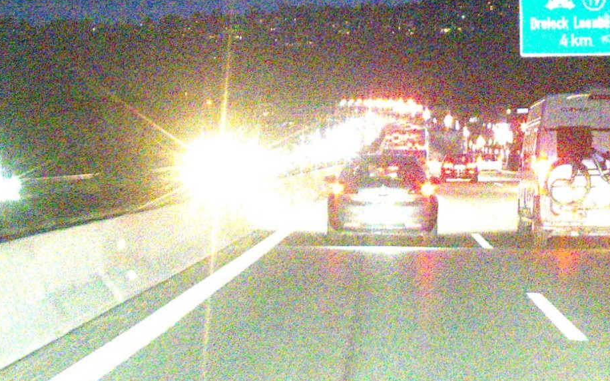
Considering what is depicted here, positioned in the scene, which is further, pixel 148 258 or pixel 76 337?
pixel 148 258

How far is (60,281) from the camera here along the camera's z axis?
1845 centimetres

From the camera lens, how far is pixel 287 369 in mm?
16148

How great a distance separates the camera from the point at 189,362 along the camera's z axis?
1663cm

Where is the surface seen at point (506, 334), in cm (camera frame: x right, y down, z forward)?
(170, 121, 1928)

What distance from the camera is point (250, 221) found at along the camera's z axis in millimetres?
38688

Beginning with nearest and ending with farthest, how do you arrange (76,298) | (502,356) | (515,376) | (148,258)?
1. (515,376)
2. (502,356)
3. (76,298)
4. (148,258)

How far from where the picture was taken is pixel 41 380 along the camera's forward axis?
599 inches

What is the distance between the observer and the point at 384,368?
16.2 meters

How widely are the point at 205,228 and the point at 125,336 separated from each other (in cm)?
1232

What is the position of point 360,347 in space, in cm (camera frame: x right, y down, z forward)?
(44, 123, 1809)

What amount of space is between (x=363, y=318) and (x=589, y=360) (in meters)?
4.24

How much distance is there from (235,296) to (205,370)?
8.09 meters

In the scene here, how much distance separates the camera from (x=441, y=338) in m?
18.9

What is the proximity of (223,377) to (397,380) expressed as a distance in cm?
118

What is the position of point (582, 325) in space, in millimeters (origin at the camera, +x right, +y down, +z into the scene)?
(2463, 1191, 20212)

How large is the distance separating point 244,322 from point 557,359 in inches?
170

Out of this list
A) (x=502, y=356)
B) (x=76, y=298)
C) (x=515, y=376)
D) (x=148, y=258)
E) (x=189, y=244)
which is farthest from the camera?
(x=189, y=244)

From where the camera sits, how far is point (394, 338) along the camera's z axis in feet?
62.0

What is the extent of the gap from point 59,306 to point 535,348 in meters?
3.78

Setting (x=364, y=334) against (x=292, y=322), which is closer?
(x=364, y=334)

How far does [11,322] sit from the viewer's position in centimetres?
1606
